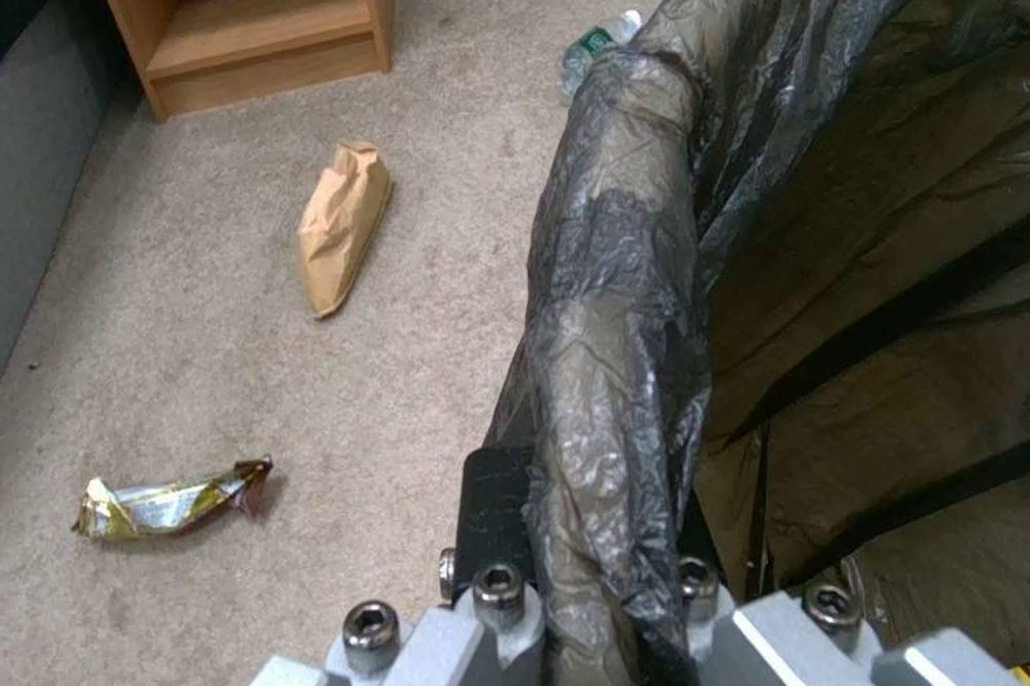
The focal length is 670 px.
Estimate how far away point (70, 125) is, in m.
0.974
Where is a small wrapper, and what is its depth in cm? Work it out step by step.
Pixel: (151, 509)
Endpoints: (78, 513), (260, 490)
Apparent span = sqrt((260 - 78)**2 + (513 - 490)**2) = 183 px
Real span ~ 16.4 cm
Distance from the camera = focal length * real span / apparent span = 670 * 16.4 / 183 = 60.0 cm
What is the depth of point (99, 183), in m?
0.978
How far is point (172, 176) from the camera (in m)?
0.965
